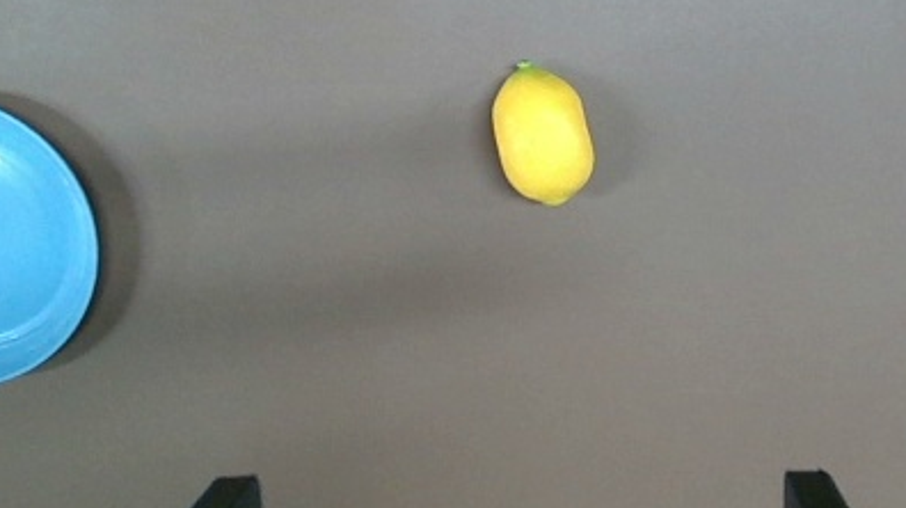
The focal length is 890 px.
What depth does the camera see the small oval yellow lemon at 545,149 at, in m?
0.542 meters
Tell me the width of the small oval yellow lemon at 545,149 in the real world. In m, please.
0.057 meters
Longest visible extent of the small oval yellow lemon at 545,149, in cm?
9.0 centimeters
